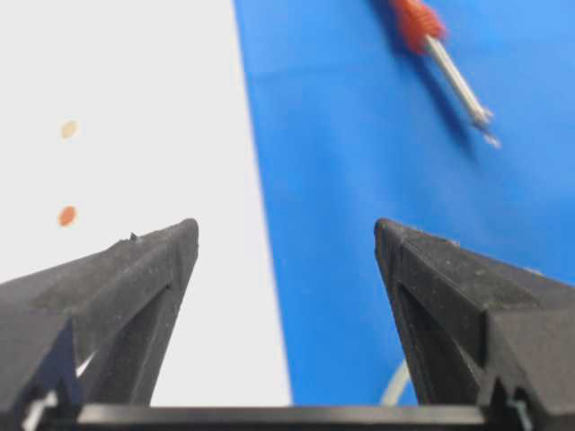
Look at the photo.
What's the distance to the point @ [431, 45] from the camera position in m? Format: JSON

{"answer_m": 0.382}

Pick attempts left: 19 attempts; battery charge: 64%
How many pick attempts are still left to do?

There are 19 pick attempts left.

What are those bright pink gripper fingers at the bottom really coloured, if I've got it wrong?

Black

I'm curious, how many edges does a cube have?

Twelve edges

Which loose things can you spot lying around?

A red-orange tool with a metal shaft, two small round spots, a pale curved strip

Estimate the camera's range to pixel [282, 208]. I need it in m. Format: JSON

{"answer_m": 0.355}

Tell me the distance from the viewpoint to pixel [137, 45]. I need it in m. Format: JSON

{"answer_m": 0.411}

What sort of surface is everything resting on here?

A white surface partly covered in blue

